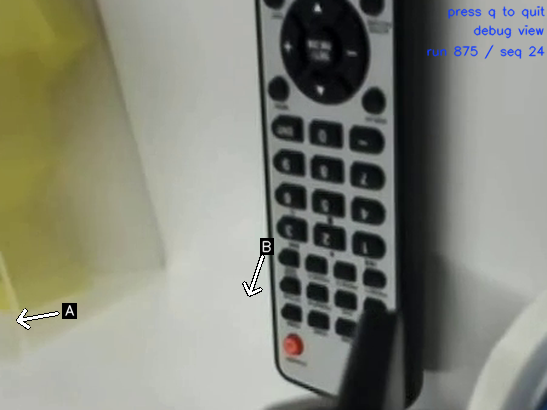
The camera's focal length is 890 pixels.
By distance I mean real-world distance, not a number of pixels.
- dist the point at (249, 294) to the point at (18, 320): 6.9 cm.
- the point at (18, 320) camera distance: 29.5 cm.
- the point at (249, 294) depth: 30.7 cm.
